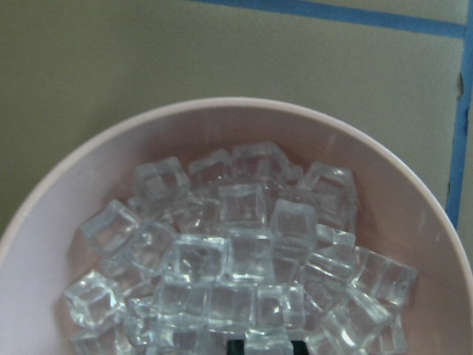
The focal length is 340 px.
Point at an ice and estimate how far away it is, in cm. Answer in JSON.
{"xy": [107, 231], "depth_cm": 17.7}
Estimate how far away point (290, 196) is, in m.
0.178
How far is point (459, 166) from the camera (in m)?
0.242
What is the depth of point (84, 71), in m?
0.224
